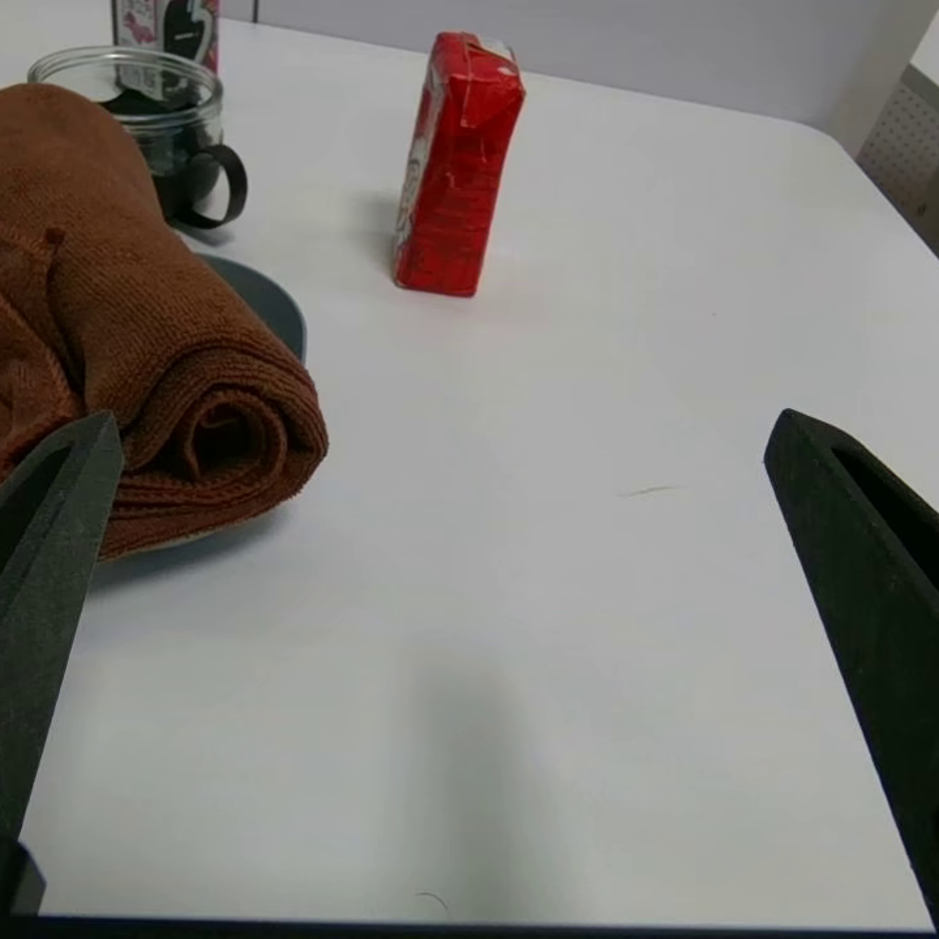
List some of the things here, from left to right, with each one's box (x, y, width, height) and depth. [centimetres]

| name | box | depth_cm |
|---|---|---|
| glass cup | [27, 47, 221, 181] | 35.3 |
| red carton | [394, 33, 130, 263] | 29.3 |

